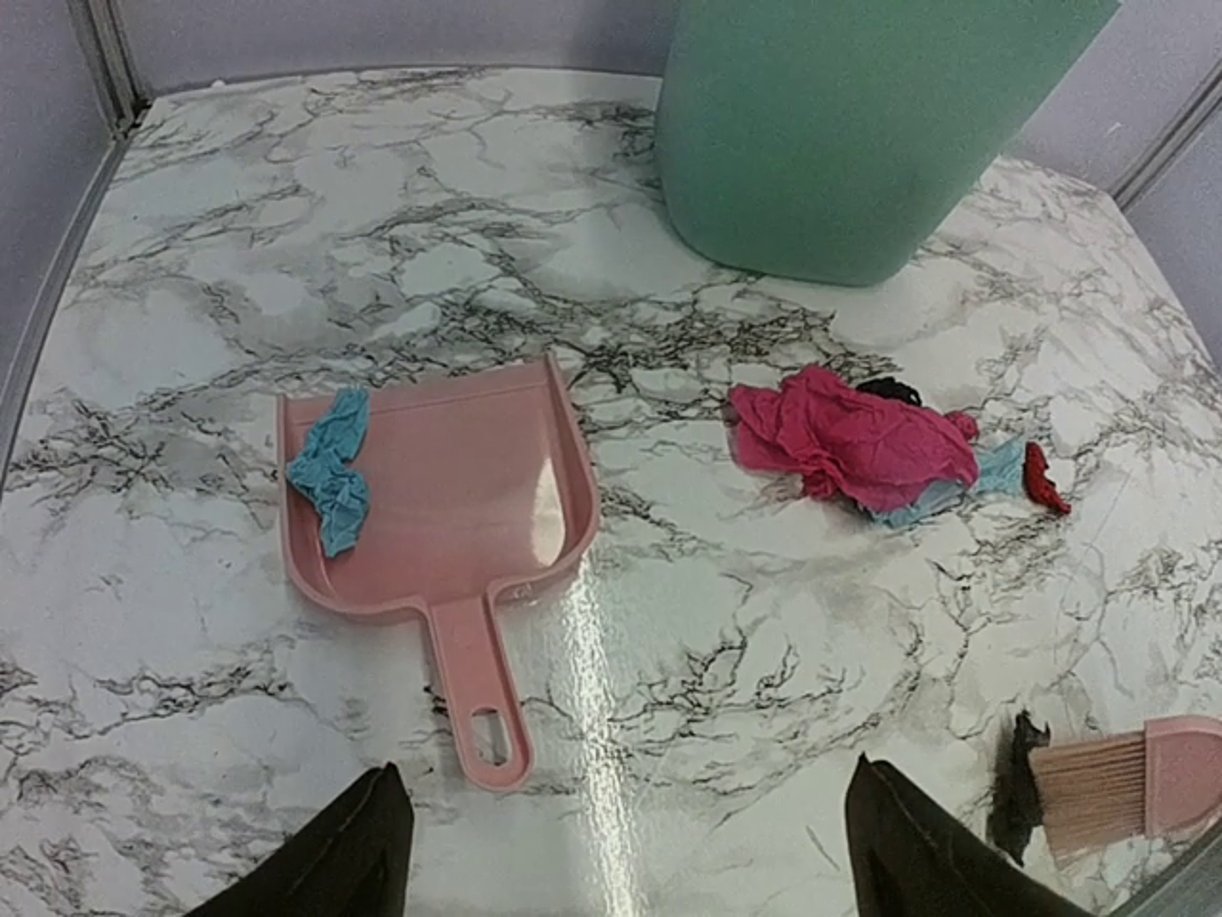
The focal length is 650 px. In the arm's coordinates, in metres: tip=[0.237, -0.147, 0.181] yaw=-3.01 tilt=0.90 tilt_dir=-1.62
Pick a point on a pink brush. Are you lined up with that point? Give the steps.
Pink brush: at (1121, 807)
Going straight down, the gripper lands at: (542, 778)
Offset right in the picture ≈ 0.292 m
Offset up in the picture ≈ -0.052 m
Picture right, in the arm's axes = (cos(yaw), sin(yaw)) = (cos(-3.01), sin(-3.01)) = (-0.991, -0.131)
Picture up, in the arm's axes = (-sin(yaw), cos(yaw)) = (0.131, -0.991)
Move = offset right · picture right + offset up · picture up = 0.292 · (-0.991, -0.131) + (-0.052) · (0.131, -0.991) = (-0.296, 0.013) m
Goal = tip + move = (0.237, -0.147) + (-0.296, 0.013) = (-0.059, -0.134) m
Length of the move = √((-0.296)² + 0.013²) = 0.296 m
Lined up (within 0.02 m)? 0.296 ≥ 0.02, so no
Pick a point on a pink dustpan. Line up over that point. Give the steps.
Pink dustpan: at (472, 463)
Going straight down, the gripper lands at: (542, 778)
Offset right in the picture ≈ -0.037 m
Offset up in the picture ≈ 0.144 m
Picture right, in the arm's axes = (cos(yaw), sin(yaw)) = (cos(-3.01), sin(-3.01)) = (-0.991, -0.131)
Picture up, in the arm's axes = (-sin(yaw), cos(yaw)) = (0.131, -0.991)
Move = offset right · picture right + offset up · picture up = -0.037 · (-0.991, -0.131) + 0.144 · (0.131, -0.991) = (0.056, -0.138) m
Goal = tip + move = (0.237, -0.147) + (0.056, -0.138) = (0.293, -0.285) m
Length of the move = √(0.056² + (-0.138)²) = 0.149 m
Already lined up (within 0.02 m)? 0.149 ≥ 0.02, so no
